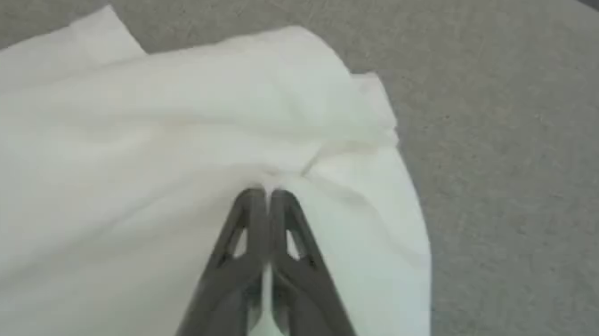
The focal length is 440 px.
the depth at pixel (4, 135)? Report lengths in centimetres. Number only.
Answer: 12.4
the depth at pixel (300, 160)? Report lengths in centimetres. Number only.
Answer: 13.7
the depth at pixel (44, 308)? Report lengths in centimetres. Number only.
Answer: 12.0
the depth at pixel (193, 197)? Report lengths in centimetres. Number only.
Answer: 13.0
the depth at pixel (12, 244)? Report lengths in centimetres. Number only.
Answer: 12.1
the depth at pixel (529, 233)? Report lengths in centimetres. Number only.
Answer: 17.5
